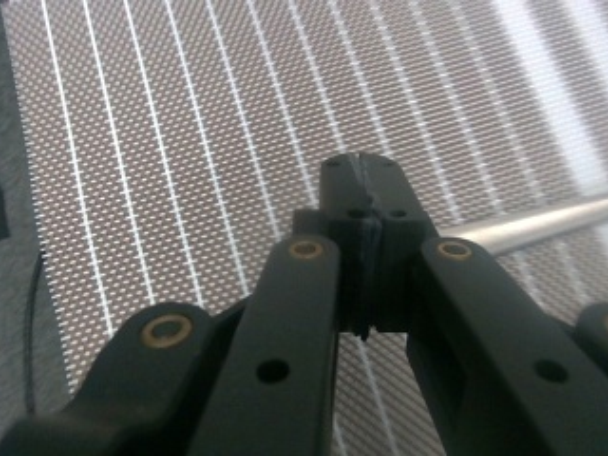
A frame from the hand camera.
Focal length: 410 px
What depth would a depth sensor at the camera report for pixel (6, 238) in m? Roughly is fine.
=> 0.73 metres
How much distance lies between pixel (164, 211) and pixel (542, 95), point to point in m? Roughly is fine.
=> 0.12 metres
Find the distance between pixel (542, 95) and the camera. I need it in m. Roughly is fine.
=> 0.13 metres
Find the distance between pixel (164, 211) and the camera. I need it in m. Roughly is fine.
=> 0.12 metres
How do pixel (436, 164) and pixel (394, 166) compare, which is closer to the camera?
=> pixel (394, 166)
How far does the camera sit from pixel (574, 301) in m? Roughly is fine.
=> 0.11 metres
What's the camera's distance to pixel (470, 363) in m? Roughly is fine.
=> 0.06 metres
